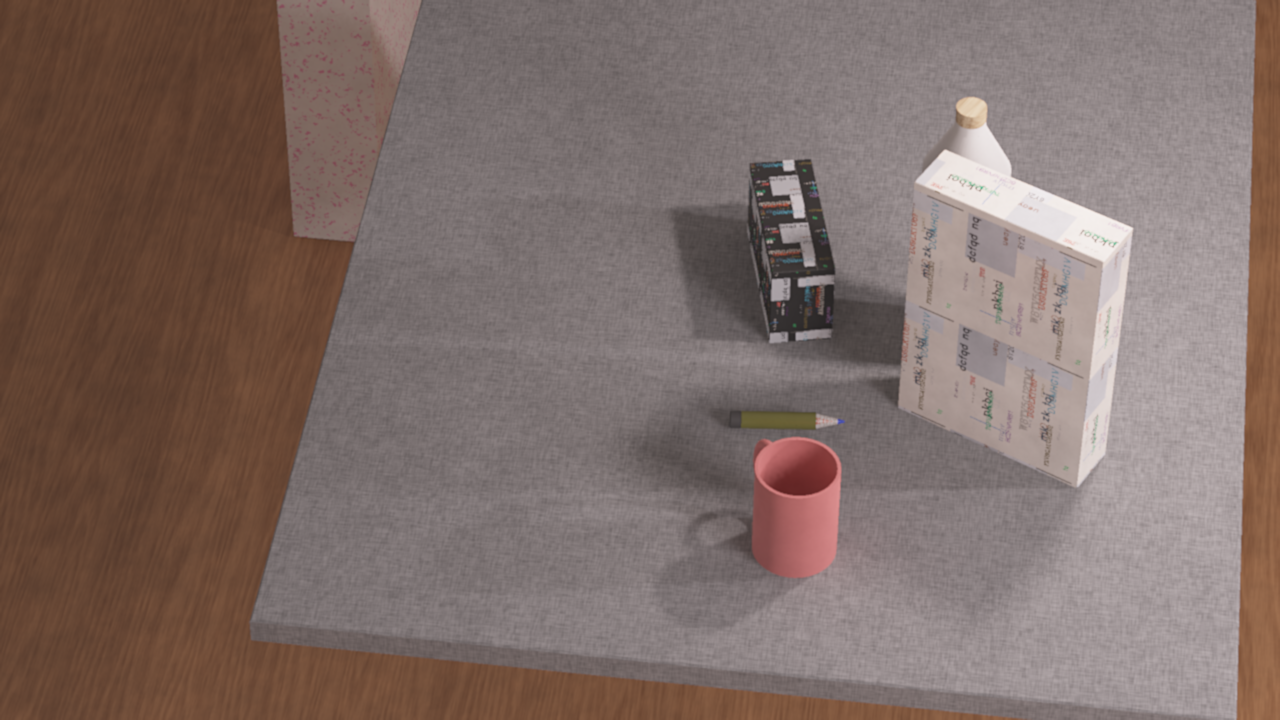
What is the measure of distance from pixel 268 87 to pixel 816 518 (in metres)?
1.950

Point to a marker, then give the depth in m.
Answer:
(780,420), 3.948 m

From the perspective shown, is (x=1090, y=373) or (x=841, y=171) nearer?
(x=1090, y=373)

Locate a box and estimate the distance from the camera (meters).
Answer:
(791,251), 4.008 meters

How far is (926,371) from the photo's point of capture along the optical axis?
392.6cm

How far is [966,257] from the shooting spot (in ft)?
12.453

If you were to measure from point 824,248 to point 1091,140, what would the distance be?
1.420 ft

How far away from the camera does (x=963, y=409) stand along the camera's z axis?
3928mm

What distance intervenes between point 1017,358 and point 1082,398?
7.5 cm

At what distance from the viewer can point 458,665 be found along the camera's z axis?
4.713m

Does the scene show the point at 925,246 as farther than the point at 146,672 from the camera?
No

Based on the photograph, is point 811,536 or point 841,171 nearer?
point 811,536

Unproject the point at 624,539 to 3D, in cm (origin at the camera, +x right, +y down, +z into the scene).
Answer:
(-1.5, 17.6, 384.7)

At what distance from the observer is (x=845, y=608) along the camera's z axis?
378.2 centimetres

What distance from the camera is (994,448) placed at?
3936 millimetres

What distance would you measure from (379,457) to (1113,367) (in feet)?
2.413

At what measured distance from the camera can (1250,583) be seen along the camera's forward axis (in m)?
4.820

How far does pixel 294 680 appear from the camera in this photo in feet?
15.401

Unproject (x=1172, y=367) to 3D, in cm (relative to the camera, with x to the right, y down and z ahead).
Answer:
(54.7, 0.8, 403.0)
